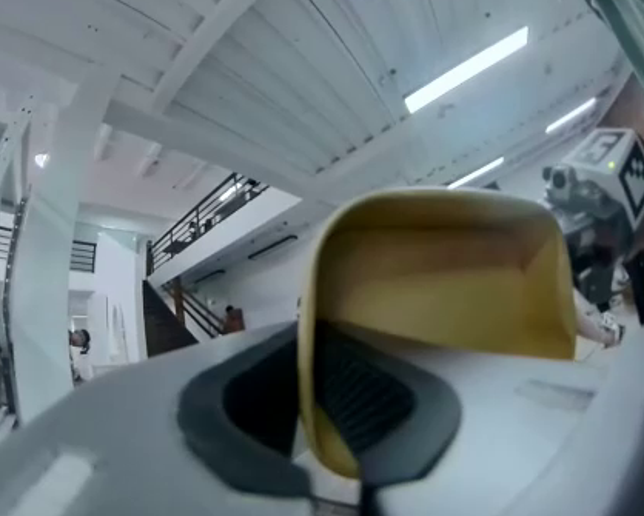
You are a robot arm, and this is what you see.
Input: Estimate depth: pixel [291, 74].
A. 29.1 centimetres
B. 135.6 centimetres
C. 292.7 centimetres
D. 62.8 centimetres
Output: B. 135.6 centimetres
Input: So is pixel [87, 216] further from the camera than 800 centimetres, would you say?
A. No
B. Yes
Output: A. No
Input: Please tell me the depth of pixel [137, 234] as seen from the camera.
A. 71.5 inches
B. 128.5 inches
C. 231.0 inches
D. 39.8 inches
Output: C. 231.0 inches
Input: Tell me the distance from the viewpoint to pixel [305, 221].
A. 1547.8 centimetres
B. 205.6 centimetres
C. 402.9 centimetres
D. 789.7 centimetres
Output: C. 402.9 centimetres
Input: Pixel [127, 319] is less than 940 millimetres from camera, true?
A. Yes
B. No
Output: B. No
